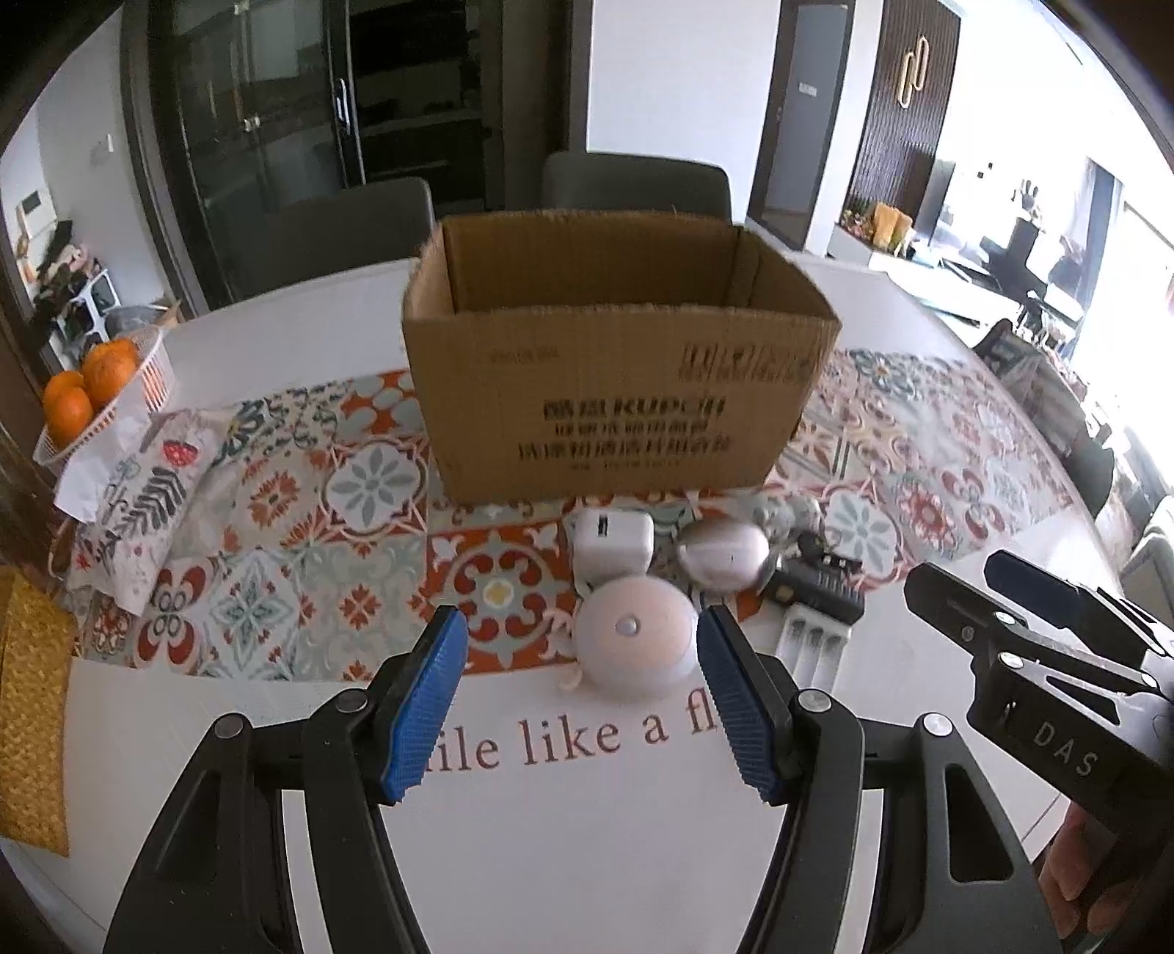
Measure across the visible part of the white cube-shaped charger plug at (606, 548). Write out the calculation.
Real span ≈ 4.6 cm
Endpoints: (571, 548), (654, 548)
Apparent span = 654 - 571 = 83 px
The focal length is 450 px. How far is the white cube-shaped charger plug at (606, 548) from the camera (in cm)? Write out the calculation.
Depth = focal length * real span / apparent span = 450 * 4.6 / 83 = 24.9 cm
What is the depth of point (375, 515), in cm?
30.4
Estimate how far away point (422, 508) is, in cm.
30.9
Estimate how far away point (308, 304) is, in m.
0.503
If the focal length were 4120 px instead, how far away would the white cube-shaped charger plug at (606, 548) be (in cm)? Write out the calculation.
Depth = focal length * real span / apparent span = 4120 * 4.6 / 83 = 228.3 cm
